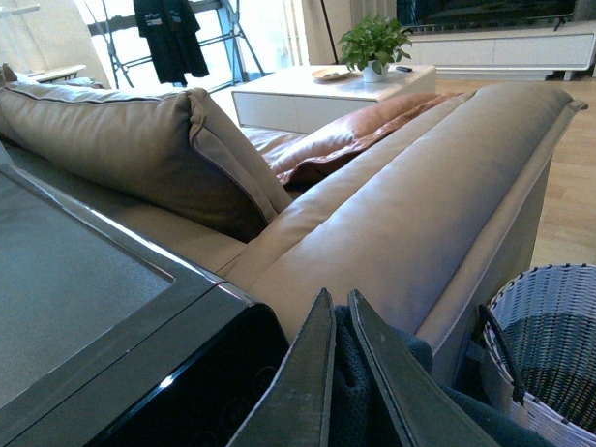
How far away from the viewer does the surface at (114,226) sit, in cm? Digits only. 32.8
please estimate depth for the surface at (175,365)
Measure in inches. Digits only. 7.5
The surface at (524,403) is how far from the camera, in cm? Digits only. 55.7
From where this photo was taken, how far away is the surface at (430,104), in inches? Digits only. 41.1
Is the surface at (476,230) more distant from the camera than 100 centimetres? no
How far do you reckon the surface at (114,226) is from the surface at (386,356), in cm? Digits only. 30.9
